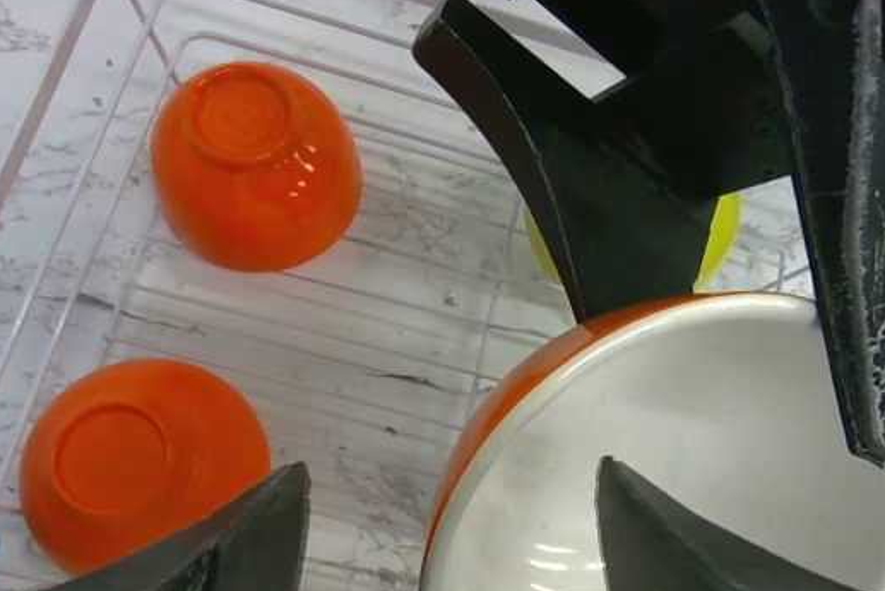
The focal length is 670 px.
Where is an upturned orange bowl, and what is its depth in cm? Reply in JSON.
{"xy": [255, 161], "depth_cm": 30.8}
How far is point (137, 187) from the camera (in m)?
0.381
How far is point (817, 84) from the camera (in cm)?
11.0
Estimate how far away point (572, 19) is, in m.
0.177
